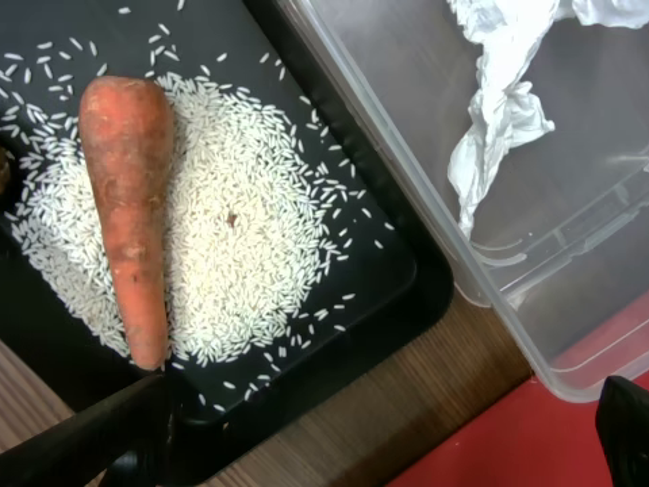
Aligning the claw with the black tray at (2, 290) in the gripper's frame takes 0.19 m left and 0.04 m down.
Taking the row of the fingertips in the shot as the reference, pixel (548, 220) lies above it.
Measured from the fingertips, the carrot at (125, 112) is 0.17 m away.
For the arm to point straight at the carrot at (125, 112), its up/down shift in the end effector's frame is 0.04 m up.
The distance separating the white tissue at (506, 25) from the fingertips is 0.18 m.
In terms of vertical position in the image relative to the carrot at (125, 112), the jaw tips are further down.
